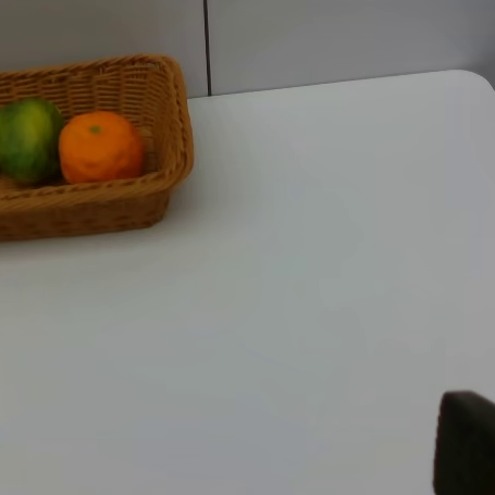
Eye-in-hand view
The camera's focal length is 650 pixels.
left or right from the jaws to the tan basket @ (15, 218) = left
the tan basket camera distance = 51.0 cm
